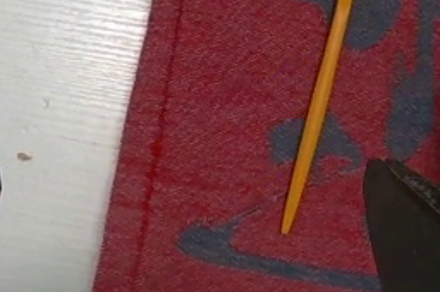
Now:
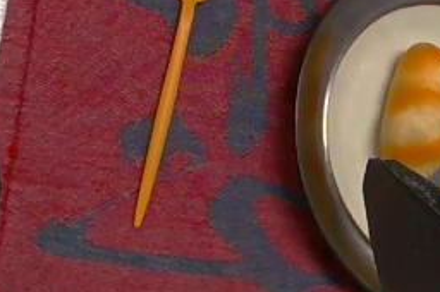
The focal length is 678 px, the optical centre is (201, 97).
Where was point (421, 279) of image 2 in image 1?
on the gripper
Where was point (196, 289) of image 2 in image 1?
out of view
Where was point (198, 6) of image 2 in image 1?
out of view
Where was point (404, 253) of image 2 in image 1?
on the gripper
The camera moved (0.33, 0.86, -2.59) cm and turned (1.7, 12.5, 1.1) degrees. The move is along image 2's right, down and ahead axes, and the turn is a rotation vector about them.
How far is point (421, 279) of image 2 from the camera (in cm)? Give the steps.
In image 1: it moves with the camera, so can't triangulate
Estimated depth: about 11.4 cm
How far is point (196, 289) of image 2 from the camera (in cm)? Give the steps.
In image 1: out of view, so can't triangulate
Estimated depth: about 37.2 cm
